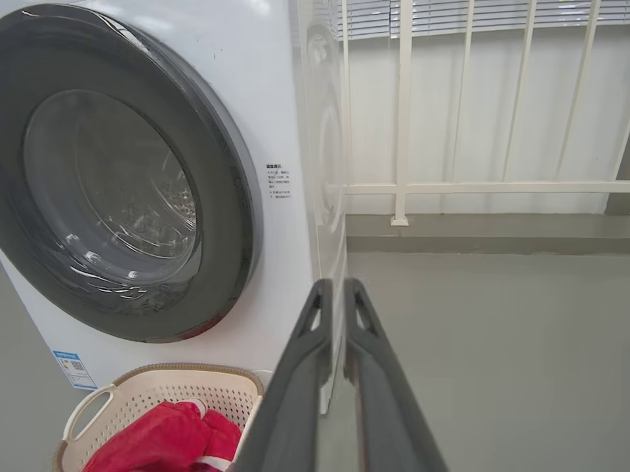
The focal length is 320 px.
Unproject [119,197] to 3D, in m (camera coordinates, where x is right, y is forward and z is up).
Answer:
(-0.335, 0.564, 0.064)

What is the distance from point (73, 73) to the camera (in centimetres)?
42.8

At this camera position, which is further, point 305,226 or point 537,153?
point 537,153

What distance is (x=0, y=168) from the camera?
1.681ft

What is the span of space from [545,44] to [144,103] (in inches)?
55.85

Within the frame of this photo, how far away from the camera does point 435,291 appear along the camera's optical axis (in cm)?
105.5

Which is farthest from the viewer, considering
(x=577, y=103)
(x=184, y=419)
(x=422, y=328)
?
(x=577, y=103)

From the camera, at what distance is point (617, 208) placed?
131.5cm

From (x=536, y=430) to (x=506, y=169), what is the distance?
106.0 cm

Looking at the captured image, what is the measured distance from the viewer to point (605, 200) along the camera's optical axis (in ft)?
4.35

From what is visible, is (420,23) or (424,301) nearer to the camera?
(424,301)

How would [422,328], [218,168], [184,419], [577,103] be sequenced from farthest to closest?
[577,103] → [422,328] → [184,419] → [218,168]

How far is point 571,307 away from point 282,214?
94.3cm

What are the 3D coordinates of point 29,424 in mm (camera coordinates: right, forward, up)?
(-649, 688, -426)

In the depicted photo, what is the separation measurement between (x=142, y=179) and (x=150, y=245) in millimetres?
120

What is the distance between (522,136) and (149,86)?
1402mm

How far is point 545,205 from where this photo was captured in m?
1.41

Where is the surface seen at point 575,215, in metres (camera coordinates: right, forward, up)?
(1.140, 1.356, 0.092)

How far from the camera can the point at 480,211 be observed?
148.3 centimetres

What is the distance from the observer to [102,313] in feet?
1.90

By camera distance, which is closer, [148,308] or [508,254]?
[148,308]

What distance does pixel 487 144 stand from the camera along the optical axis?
136.4 centimetres

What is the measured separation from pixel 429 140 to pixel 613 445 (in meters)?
1.21
